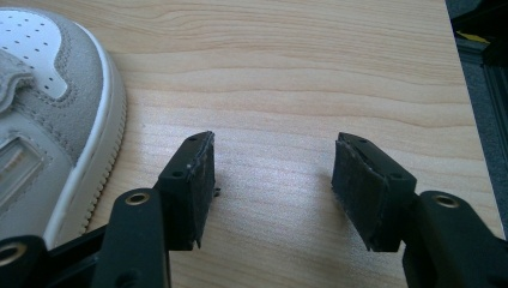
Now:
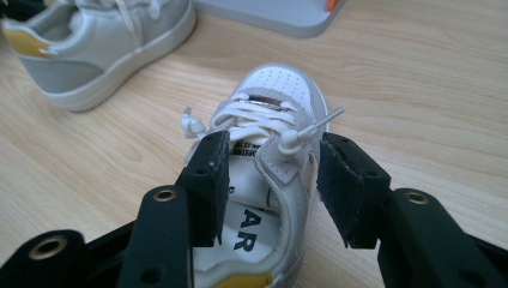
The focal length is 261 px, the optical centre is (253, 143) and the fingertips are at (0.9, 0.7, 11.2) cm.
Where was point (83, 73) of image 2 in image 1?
out of view
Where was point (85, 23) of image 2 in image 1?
out of view
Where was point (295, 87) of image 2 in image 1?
[29, 34]
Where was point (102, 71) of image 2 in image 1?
out of view
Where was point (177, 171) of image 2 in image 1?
out of view
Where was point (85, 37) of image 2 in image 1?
out of view
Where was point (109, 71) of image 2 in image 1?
out of view
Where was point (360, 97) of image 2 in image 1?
[179, 50]
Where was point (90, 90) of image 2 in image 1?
out of view
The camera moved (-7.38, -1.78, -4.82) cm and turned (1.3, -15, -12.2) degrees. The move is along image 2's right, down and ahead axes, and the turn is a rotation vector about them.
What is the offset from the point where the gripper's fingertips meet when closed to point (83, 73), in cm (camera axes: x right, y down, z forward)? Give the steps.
In image 1: out of view, so can't triangulate
Depth ≈ 20.4 cm
Right of the camera = (x − centre x) × depth / focal length = (83 − 253) × 20.4 / 261 = -13.3 cm
Down from the camera = (y − centre y) × depth / focal length = (73 − 143) × 20.4 / 261 = -5.5 cm
Offset = (right, down, depth) − fingertips = (-13.3, -5.5, 20.4) − (0.9, 0.7, 11.2) = (-14.2, -6.2, 9.2) cm
Is that point where the fingertips would close? no
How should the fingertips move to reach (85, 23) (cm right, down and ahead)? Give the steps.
In image 1: out of view, so can't triangulate
Depth ≈ 19.0 cm
Right of the camera = (x − centre x) × depth / focal length = (85 − 253) × 19.0 / 261 = -12.2 cm
Down from the camera = (y − centre y) × depth / focal length = (23 − 143) × 19.0 / 261 = -8.7 cm
Offset = (right, down, depth) − fingertips = (-12.2, -8.7, 19.0) − (0.9, 0.7, 11.2) = (-13.1, -9.4, 7.8) cm
Is that point where the fingertips would close? no
